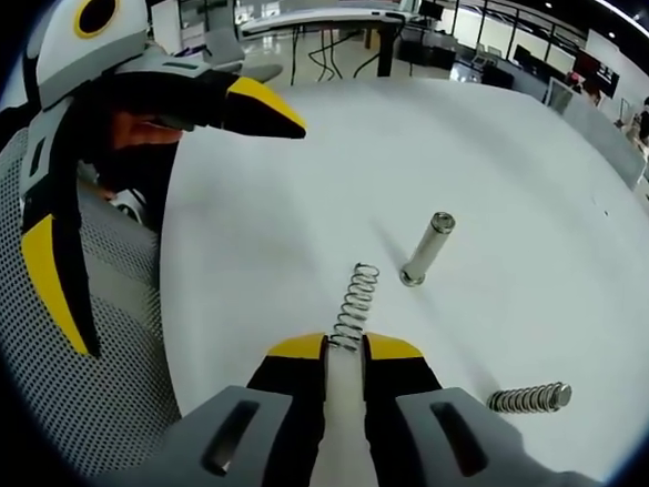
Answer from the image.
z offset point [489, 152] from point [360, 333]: 11.2 cm.
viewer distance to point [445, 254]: 15.4 cm.
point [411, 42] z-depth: 273.9 cm.
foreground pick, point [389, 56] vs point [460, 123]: Point [460, 123].
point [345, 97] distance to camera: 32.1 cm.
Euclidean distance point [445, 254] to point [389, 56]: 55.0 cm.
